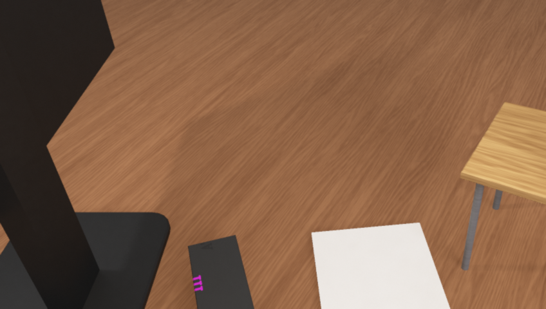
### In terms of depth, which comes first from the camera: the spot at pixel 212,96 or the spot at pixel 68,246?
the spot at pixel 68,246

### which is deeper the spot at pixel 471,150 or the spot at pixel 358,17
the spot at pixel 358,17

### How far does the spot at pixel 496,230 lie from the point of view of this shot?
537 mm

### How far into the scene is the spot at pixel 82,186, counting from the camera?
651 mm

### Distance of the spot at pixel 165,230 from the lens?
565 mm

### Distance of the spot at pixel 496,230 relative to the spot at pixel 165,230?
333 mm

